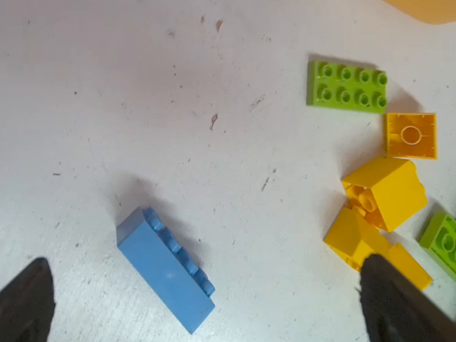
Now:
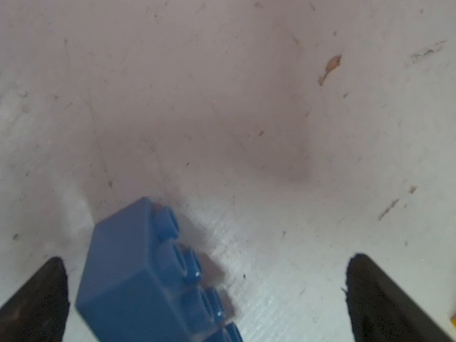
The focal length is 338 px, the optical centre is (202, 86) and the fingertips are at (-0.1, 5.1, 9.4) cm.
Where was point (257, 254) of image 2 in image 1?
[203, 225]
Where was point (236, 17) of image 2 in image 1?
[164, 109]
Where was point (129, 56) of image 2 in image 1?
[118, 139]
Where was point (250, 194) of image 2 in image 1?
[191, 192]
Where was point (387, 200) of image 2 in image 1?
[263, 179]
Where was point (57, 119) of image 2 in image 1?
[90, 177]
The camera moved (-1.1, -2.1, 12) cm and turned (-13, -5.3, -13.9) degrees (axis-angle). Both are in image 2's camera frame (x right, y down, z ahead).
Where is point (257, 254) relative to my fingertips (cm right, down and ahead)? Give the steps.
In image 1: (203, 225)
Lens distortion: small
With the camera's turn undone = (203, 225) rotated by (13, 5.3, 13.9) degrees = (211, 142)
Parallax in y = 142 − 254 = -112 px
Pixels from centre = 142 − 86 = 56 px
Depth = (focal length × move down − pixels from centre × move ahead) ÷ parallax = (338 × (-2.1) − 56 × 12) ÷ (-112) = (-709.8 − 672) ÷ (-112) = -1381.8 ÷ (-112) = 12.3 cm
Right of the camera ≈ 2.0 cm
Down from the camera ≈ 5.7 cm
Offset = (right, down, depth) − fingertips = (2.0, 5.7, 12.3) − (-0.1, 5.1, 9.4) = (2.1, 0.6, 2.9) cm
If I closed now, would that point be between the fingertips? no
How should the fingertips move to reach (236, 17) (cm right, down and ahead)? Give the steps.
In image 1: (164, 109)
Lens distortion: small
With the camera's turn undone = (164, 109) rotated by (13, 5.3, 13.9) degrees = (200, 26)
Parallax in x = 200 − 236 = -36 px
Pixels from centre = 200 − 202 = -2 px
Depth = (focal length × move right − pixels from centre × move ahead) ÷ parallax = (338 × (-1.1) − (-2) × 12) ÷ (-36) = (-371.8 − (-24)) ÷ (-36) = -347.8 ÷ (-36) = 9.7 cm
Right of the camera = (x − centre x) × depth ÷ focal length = (236 − 202) × 9.7 ÷ 338 = 1.0 cm
Down from the camera = (y − centre y) × depth ÷ focal length = (17 − 86) × 9.7 ÷ 338 = -2.0 cm
Offset = (right, down, depth) − fingertips = (1.0, -2.0, 9.7) − (-0.1, 5.1, 9.4) = (1.1, -7.1, 0.3) cm
If I closed now, would that point be between the fingertips? no
